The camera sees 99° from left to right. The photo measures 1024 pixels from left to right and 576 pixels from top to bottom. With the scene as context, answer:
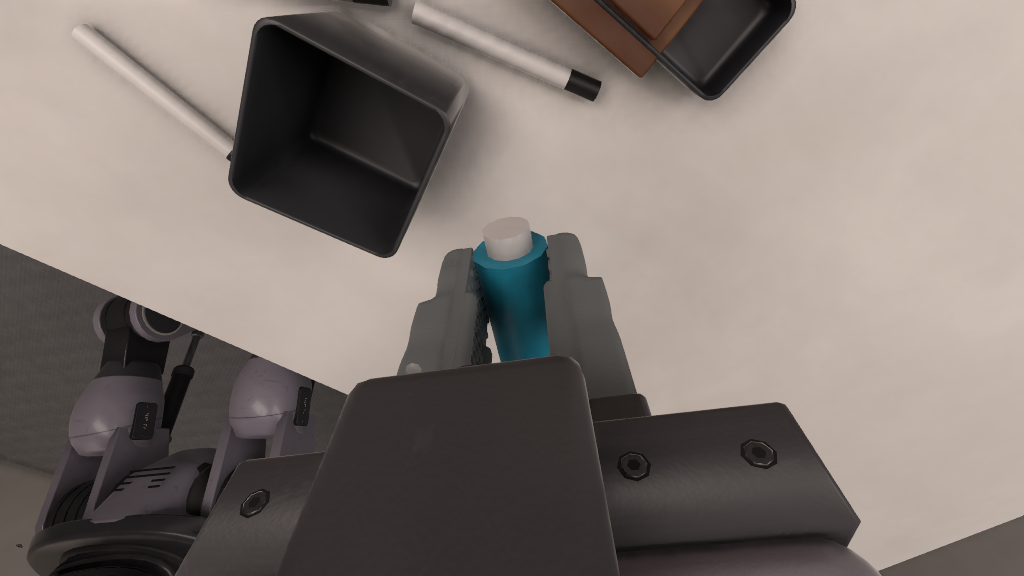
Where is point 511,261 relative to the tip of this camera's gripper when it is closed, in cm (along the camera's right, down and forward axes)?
(-0.2, -0.3, -1.7)

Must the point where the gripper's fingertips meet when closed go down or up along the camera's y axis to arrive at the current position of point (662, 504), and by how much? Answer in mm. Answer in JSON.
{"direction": "down", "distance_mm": 35}

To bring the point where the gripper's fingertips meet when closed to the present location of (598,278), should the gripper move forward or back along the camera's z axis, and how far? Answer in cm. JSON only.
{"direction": "back", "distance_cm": 3.6}

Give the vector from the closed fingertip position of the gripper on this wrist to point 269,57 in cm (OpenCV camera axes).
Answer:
(-12.6, -11.4, 6.6)

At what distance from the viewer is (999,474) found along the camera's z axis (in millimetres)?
571

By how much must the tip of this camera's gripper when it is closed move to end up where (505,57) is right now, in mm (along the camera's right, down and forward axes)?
(-6, -150, 136)

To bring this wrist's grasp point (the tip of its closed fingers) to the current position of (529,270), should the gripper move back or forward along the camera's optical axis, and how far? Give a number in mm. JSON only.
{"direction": "back", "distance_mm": 18}

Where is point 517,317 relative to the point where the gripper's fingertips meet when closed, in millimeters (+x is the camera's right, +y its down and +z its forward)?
(0, 15, -9)

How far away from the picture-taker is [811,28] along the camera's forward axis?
11.57 inches

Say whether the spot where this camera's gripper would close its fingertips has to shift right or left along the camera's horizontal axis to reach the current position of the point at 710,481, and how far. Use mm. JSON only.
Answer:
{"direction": "right", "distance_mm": 26}

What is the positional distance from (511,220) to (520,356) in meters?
0.050

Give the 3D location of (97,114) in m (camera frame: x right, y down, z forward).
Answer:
(-0.315, -0.132, 0.332)

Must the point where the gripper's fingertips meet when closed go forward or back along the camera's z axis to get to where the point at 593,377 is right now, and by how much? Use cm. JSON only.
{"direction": "back", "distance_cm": 6.6}

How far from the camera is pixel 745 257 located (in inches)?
15.50

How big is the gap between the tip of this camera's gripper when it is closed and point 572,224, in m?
0.231

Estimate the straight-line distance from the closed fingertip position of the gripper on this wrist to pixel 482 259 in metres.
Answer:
0.017

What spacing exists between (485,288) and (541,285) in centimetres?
1.9

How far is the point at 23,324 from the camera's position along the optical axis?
56.39 inches

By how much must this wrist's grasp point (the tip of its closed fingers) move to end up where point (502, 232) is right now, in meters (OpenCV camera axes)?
(-0.005, -0.013, -0.016)
